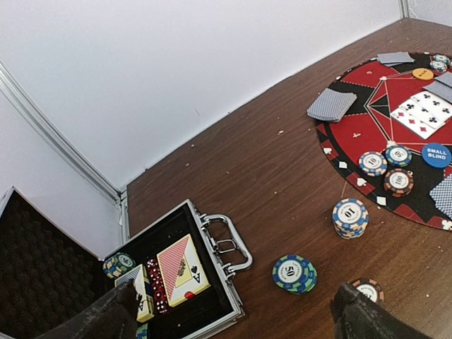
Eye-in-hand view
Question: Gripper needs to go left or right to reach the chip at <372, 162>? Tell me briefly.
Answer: The chip at <372, 162> is positioned to the gripper's right.

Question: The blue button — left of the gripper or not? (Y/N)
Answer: N

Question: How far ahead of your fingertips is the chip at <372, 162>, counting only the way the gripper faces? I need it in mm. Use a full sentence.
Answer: Measured along the approach axis, the fingertips are short of the chip at <372, 162> by 216 mm.

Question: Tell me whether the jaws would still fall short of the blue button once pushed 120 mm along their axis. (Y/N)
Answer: Y

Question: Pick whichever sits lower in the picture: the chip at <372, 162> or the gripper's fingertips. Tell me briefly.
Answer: In the picture, the gripper's fingertips appear lower than the chip at <372, 162>.

